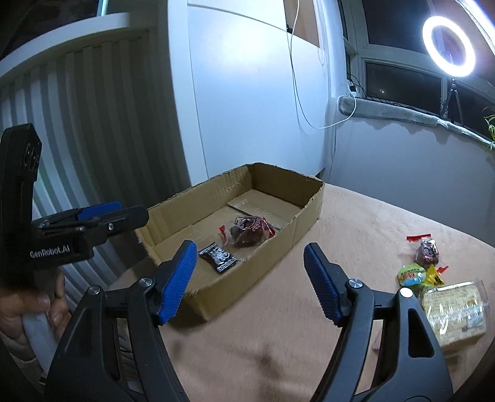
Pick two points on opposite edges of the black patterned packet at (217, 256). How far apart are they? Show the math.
Physical size ≈ 2.6 cm
Edge pixels: (211, 264), (224, 249)
Apparent size = √((224 - 211)² + (264 - 249)²) = 20 px
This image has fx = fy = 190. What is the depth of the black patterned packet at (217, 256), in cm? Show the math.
Depth = focal length × physical size / apparent size = 190 × 2.6 / 20 = 24.7 cm
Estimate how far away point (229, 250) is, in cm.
25.9
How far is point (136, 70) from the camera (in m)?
0.265
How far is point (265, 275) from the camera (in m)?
0.222
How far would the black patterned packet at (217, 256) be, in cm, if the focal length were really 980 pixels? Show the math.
Depth = focal length × physical size / apparent size = 980 × 2.6 / 20 = 127.4 cm
